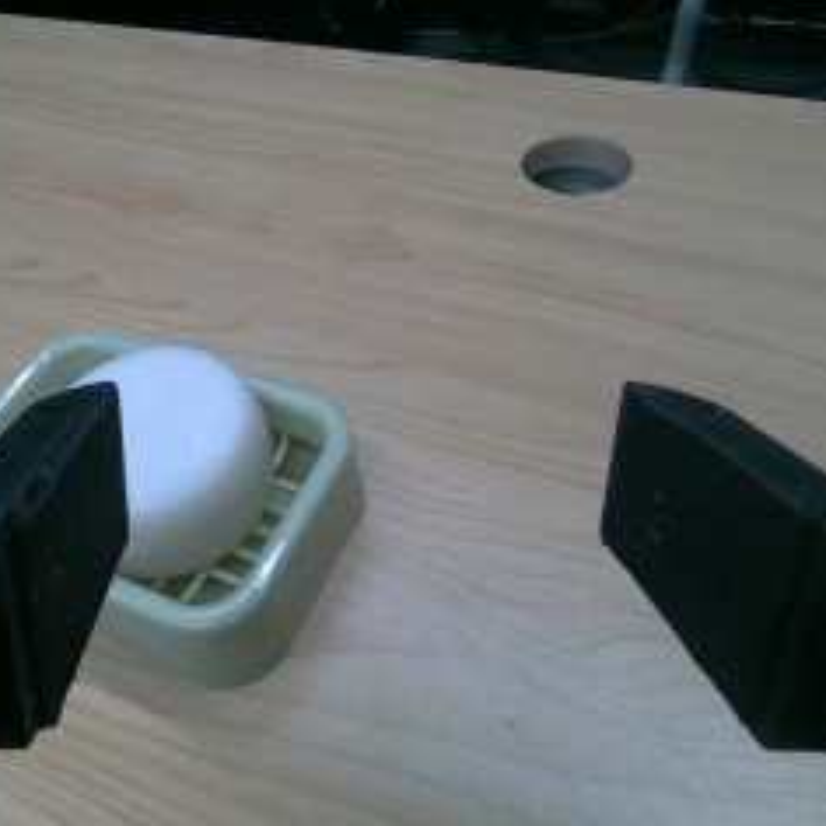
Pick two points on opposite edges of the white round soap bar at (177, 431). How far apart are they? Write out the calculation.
Physical span ≈ 6.4 cm
Edges: (157, 349), (209, 560)
Span in pixels = √((209 - 157)² + (560 - 349)²) = 217 px
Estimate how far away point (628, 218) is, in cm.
32.4
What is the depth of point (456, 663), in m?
0.21
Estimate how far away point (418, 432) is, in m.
0.26
